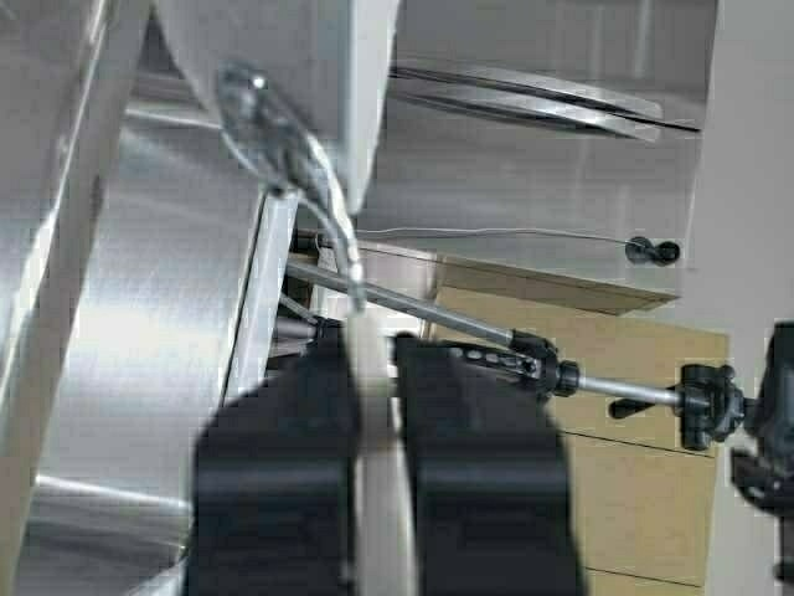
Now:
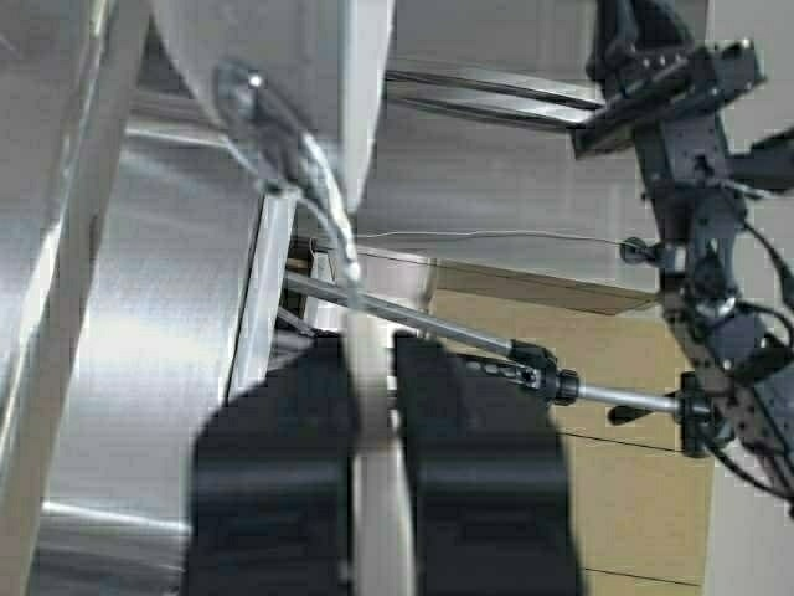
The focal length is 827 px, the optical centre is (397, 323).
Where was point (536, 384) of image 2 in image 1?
[536, 374]
